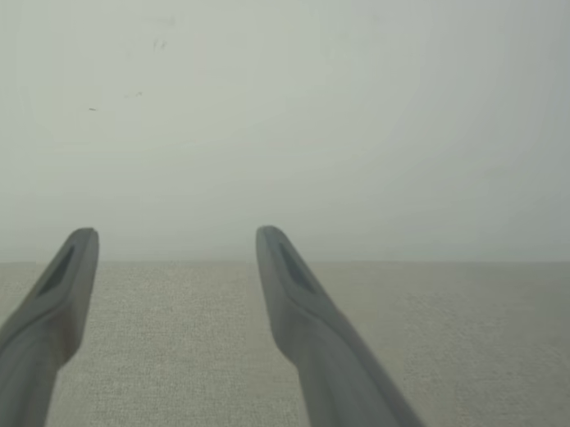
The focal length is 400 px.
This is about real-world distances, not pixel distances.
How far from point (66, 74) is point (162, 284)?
35.5 cm

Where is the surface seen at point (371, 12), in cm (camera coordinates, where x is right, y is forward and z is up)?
(11.8, 60.2, 28.4)

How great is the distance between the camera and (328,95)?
2.083ft

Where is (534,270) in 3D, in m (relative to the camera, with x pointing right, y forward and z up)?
(0.290, 0.548, -0.067)

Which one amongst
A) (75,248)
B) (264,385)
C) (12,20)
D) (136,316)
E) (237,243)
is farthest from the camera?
(237,243)

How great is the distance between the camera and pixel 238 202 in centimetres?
67.2

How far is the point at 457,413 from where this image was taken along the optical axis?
31.7 cm

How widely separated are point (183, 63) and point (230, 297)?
353mm

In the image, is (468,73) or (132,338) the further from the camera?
(468,73)

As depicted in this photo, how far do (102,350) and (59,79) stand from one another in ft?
1.388

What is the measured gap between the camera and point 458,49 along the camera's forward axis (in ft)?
2.127

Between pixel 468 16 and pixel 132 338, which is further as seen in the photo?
pixel 468 16

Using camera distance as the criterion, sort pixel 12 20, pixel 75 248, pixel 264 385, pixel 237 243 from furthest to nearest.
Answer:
1. pixel 237 243
2. pixel 12 20
3. pixel 264 385
4. pixel 75 248

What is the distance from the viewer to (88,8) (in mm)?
515

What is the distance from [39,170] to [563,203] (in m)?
0.882

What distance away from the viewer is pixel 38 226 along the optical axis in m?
0.621

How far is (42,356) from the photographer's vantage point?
0.063 metres

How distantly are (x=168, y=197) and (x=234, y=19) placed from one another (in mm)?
286

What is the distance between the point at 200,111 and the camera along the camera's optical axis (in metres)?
0.603

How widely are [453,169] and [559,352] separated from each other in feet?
1.253

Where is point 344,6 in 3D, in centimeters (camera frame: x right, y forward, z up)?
(8.0, 59.1, 29.0)

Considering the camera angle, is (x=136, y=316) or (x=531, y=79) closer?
(x=136, y=316)

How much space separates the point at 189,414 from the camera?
280 mm
